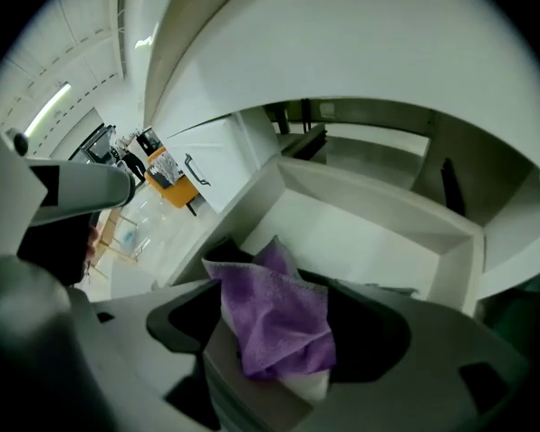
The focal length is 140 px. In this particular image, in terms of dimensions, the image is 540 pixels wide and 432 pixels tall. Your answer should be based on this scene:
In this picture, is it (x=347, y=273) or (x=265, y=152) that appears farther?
(x=265, y=152)

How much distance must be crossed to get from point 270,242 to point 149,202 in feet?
8.074

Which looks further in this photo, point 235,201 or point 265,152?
point 265,152

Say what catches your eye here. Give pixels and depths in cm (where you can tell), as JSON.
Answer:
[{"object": "cloth", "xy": [273, 328]}, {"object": "drawer", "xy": [380, 243], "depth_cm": 12.4}]

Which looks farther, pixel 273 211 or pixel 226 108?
pixel 273 211

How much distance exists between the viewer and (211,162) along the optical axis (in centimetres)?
26.1

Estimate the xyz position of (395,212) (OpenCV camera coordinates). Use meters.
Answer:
(0.118, -0.003, 0.101)

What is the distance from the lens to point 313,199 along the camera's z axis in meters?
0.183

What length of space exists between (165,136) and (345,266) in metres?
0.606

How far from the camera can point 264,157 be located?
0.596 ft

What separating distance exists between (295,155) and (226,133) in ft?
0.433

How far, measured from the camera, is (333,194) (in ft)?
0.488

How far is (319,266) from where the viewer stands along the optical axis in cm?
13.9

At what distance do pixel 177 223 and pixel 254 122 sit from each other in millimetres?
1358

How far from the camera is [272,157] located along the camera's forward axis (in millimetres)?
188

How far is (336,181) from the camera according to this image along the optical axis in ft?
0.429

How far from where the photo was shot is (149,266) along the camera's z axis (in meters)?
0.970

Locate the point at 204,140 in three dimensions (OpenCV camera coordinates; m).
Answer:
(-0.114, -0.129, 0.205)
